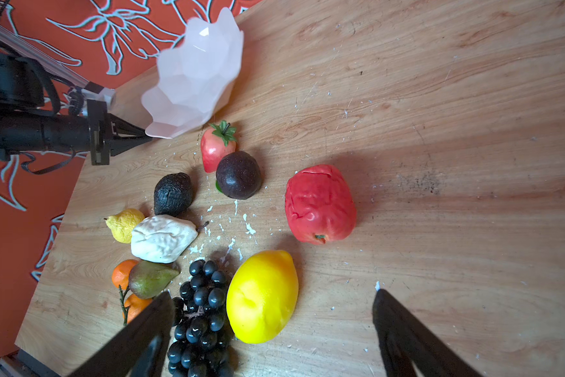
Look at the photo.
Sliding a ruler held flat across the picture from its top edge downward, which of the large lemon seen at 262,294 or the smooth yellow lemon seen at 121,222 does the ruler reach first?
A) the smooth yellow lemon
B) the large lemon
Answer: A)
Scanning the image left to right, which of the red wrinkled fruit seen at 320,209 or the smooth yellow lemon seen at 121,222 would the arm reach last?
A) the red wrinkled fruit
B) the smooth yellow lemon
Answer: A)
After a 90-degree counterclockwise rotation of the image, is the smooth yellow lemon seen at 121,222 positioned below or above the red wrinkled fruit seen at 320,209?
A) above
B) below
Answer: B)
